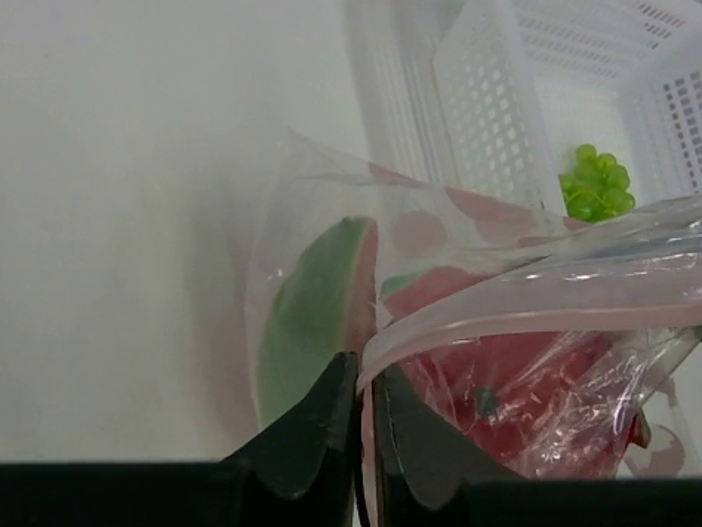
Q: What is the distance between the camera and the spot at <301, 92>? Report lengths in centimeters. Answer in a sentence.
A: The distance from the camera to the spot at <301, 92> is 38.4 centimeters.
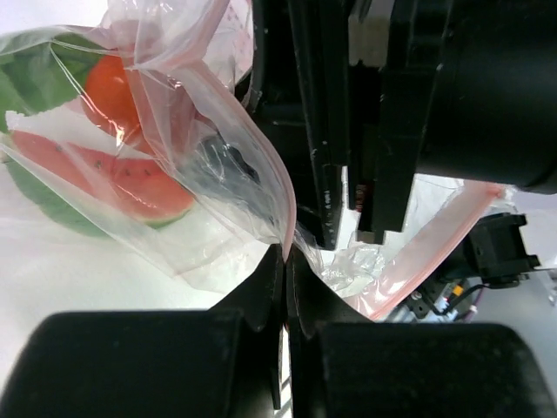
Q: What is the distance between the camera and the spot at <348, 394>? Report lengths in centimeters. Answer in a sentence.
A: The distance from the camera to the spot at <348, 394> is 2.9 centimeters.
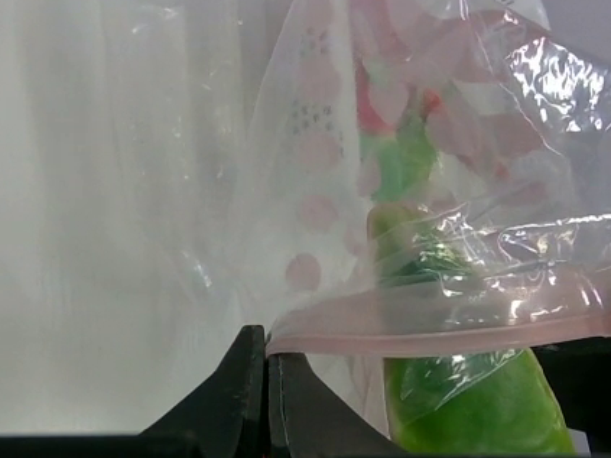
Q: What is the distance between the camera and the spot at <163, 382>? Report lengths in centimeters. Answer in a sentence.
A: The distance from the camera to the spot at <163, 382> is 34.2 centimeters.
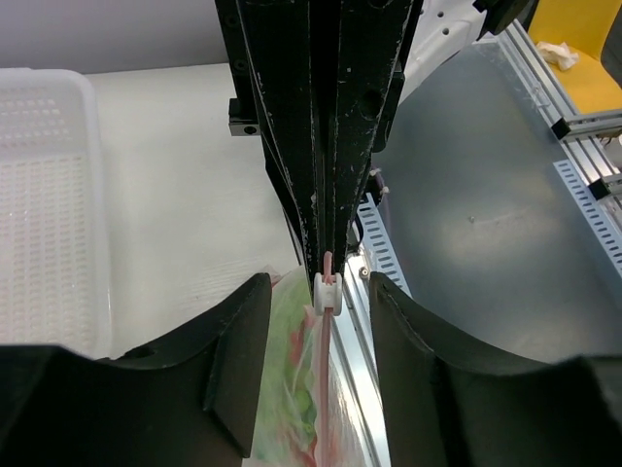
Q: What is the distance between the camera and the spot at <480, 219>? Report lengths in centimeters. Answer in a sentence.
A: The distance from the camera to the spot at <480, 219> is 56.8 centimeters.
